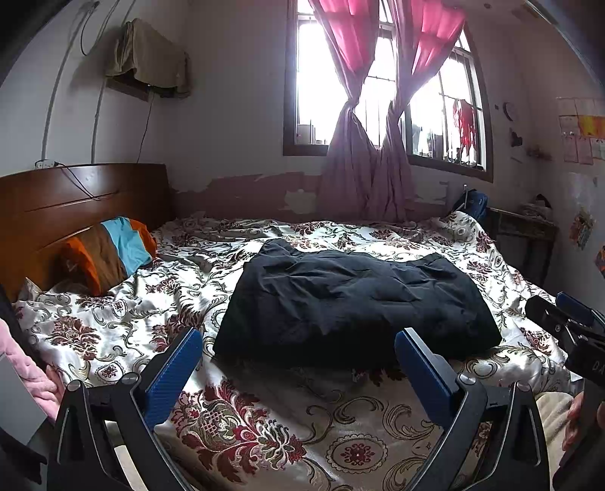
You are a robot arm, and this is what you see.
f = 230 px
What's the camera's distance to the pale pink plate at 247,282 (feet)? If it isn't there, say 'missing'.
missing
Which is the far one, the spot at 346,175 or the spot at 397,370?
the spot at 346,175
Locate the bedspread with one point. If it isn't there, say 'missing'.
265,423
